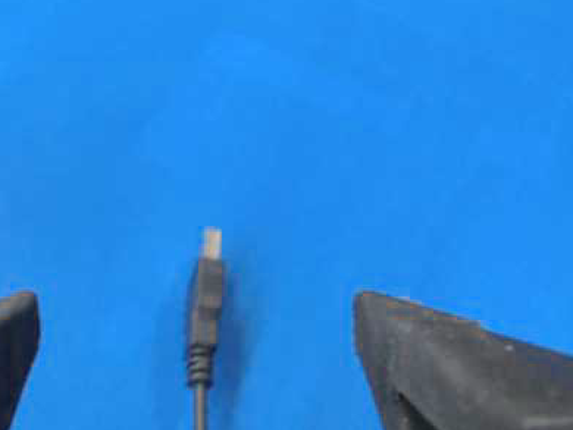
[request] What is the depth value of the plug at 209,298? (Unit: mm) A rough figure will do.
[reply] 251 mm
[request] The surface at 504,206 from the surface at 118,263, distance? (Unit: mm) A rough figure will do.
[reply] 126 mm
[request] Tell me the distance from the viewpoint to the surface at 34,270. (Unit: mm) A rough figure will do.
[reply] 259 mm
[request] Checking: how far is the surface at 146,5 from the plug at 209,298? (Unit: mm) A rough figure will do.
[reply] 131 mm
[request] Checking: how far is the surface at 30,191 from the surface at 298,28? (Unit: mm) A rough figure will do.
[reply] 121 mm
